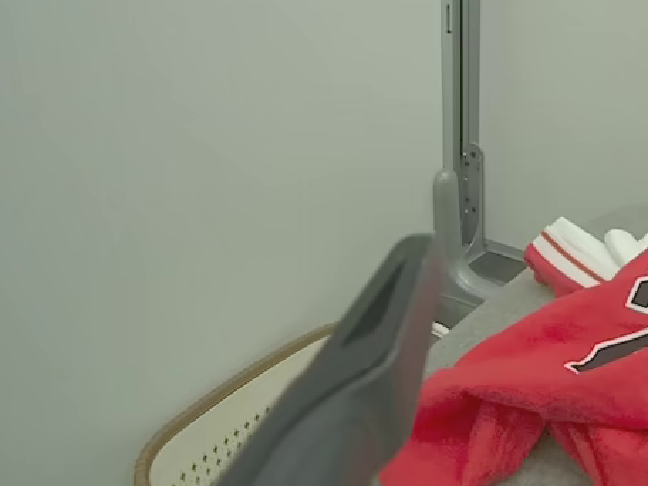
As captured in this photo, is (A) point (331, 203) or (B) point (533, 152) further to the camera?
(B) point (533, 152)

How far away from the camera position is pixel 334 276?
0.843m

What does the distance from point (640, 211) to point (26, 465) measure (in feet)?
1.759

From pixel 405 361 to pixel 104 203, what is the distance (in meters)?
0.555

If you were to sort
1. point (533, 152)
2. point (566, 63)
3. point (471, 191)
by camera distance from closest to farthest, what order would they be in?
point (566, 63)
point (533, 152)
point (471, 191)

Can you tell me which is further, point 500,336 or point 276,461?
point 500,336

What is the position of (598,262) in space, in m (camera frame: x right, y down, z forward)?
(0.172, 0.013, 0.418)

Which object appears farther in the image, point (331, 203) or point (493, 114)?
point (493, 114)

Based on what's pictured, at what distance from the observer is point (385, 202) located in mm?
881

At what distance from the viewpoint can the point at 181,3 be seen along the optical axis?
0.607 meters

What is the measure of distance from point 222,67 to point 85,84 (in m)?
0.120

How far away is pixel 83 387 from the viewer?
64.6 cm

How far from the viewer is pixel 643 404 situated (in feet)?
0.910

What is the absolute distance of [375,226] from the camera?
875 mm

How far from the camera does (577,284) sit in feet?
1.380

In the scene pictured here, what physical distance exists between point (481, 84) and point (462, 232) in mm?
234

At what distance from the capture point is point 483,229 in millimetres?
1095

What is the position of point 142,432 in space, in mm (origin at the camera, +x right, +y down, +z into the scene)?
(-155, 171, 704)

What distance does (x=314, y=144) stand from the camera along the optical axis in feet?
2.502

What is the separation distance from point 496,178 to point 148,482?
2.066 feet

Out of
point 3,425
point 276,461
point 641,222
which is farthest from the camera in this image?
point 3,425

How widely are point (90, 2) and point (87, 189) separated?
0.455ft

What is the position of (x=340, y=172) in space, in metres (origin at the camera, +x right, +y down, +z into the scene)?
(0.019, -0.079, 0.801)
